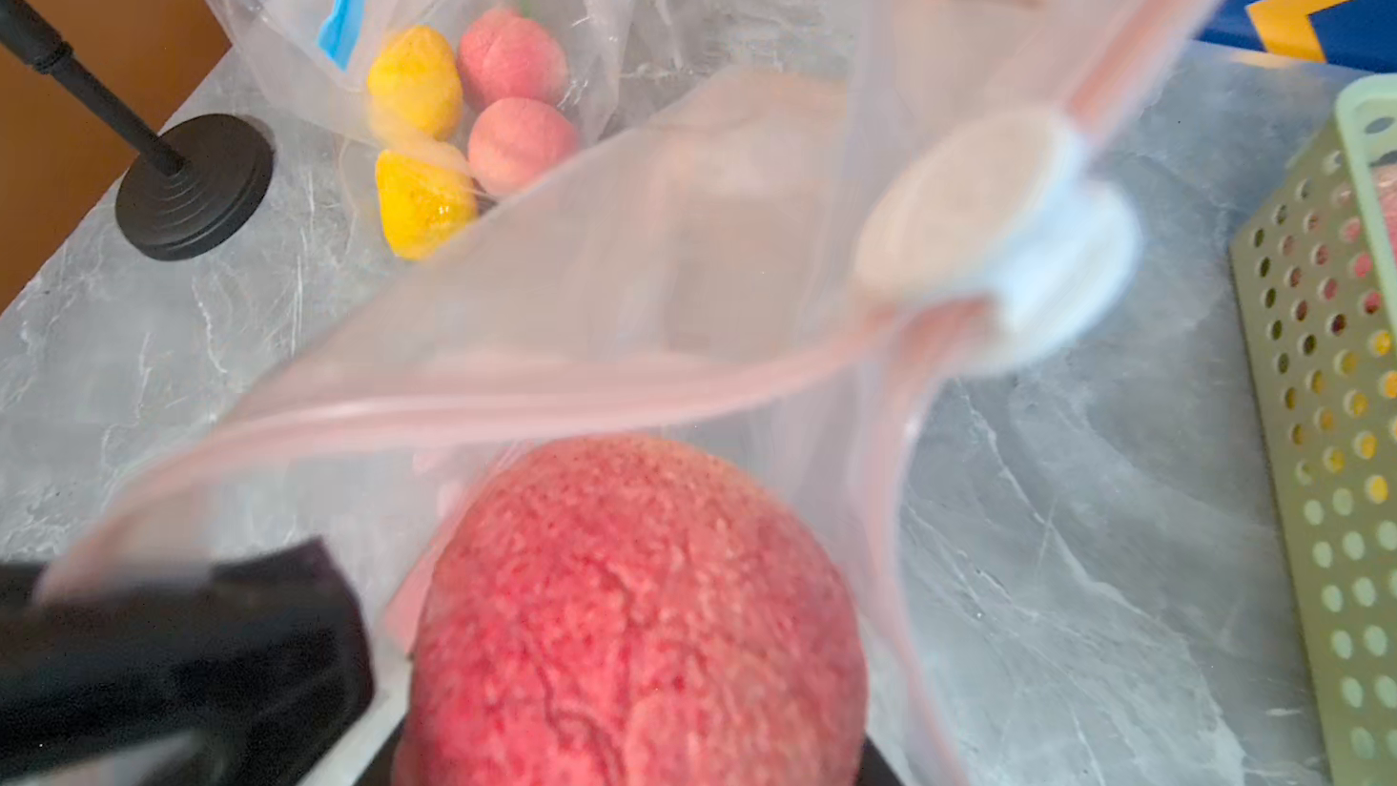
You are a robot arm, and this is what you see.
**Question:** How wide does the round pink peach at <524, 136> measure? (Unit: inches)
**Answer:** About 2.3 in.

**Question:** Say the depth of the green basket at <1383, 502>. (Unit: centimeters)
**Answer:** About 21.8 cm.

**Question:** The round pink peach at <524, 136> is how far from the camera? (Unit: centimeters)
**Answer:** About 36.3 cm.

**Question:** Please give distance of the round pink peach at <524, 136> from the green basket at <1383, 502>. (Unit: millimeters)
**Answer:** About 384 mm.

